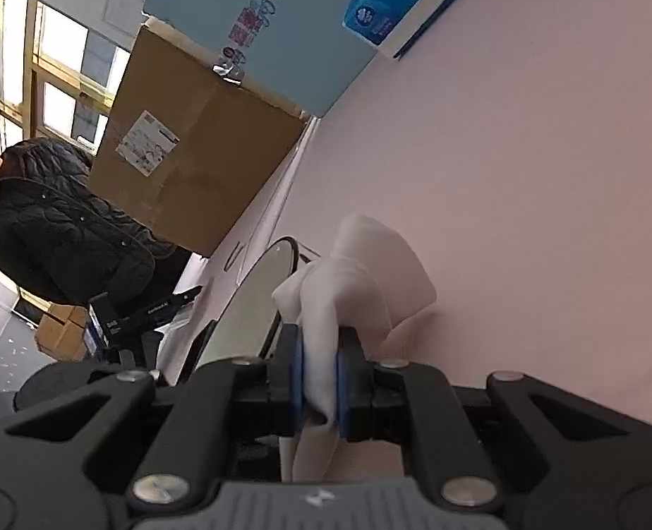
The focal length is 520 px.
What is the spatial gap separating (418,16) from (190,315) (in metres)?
0.537

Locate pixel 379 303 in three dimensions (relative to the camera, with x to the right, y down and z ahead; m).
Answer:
(0.015, 0.011, 0.147)

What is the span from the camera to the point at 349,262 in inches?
5.82

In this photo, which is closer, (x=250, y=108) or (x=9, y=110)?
(x=250, y=108)

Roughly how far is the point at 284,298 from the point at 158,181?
0.792 m

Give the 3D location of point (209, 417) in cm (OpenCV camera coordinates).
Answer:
(-1.7, 2.3, 7.6)

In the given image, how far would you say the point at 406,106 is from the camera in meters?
0.351

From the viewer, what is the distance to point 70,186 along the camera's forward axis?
1.428 m

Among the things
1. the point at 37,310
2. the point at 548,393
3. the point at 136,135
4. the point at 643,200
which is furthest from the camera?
the point at 37,310

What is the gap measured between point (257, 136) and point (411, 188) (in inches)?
20.74

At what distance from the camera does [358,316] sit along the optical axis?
13.9 centimetres

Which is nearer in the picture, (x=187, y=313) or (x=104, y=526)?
(x=104, y=526)

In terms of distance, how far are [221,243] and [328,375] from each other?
85.5 centimetres

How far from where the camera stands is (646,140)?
5.01 inches

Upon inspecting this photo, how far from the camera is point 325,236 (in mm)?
373

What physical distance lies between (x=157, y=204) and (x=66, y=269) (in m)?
0.645

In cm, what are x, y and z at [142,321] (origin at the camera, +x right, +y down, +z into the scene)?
(-27.8, 9.0, 76.2)

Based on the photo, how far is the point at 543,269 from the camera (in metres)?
0.147

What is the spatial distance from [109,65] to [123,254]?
2.459m

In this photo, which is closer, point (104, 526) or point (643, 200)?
point (104, 526)

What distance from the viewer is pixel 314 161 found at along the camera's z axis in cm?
55.0

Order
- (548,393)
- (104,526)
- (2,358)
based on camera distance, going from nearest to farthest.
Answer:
(104,526) → (548,393) → (2,358)

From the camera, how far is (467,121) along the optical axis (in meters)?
0.250
